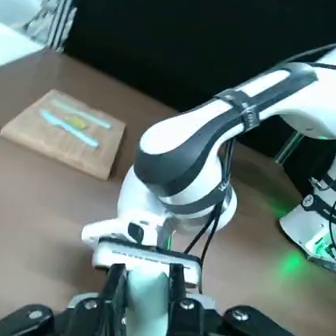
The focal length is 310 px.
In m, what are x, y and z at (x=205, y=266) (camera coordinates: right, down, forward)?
(0.070, 0.187, 0.582)

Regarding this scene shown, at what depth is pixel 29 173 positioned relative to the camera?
22.12 inches

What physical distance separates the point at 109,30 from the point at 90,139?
0.585 m

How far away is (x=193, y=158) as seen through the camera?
34.2 cm

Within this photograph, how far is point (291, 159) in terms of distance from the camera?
4.277 feet

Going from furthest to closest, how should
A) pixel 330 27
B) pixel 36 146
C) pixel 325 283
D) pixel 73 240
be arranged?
pixel 330 27 → pixel 325 283 → pixel 36 146 → pixel 73 240

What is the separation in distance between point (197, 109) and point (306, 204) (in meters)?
0.567

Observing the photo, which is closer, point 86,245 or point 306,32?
point 86,245

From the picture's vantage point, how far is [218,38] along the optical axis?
3.703 ft

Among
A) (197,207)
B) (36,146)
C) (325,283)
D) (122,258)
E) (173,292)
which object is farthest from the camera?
(325,283)

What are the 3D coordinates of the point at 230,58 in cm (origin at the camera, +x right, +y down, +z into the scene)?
(23.1, -40.6, 116.2)

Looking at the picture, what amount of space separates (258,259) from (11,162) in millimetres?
547

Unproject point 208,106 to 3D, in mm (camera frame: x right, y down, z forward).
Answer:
(48, -73, 375)

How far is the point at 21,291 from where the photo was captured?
0.384 meters

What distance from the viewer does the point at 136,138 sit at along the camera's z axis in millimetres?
893

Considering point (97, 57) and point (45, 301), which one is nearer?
point (45, 301)

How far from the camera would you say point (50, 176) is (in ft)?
1.914

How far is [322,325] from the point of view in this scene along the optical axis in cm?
60.4

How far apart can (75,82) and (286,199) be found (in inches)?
31.90

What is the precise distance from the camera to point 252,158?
125.1 centimetres

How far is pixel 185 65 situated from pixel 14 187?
0.849 meters

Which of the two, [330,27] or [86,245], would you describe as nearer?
[86,245]

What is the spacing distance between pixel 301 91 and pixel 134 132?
0.599 m
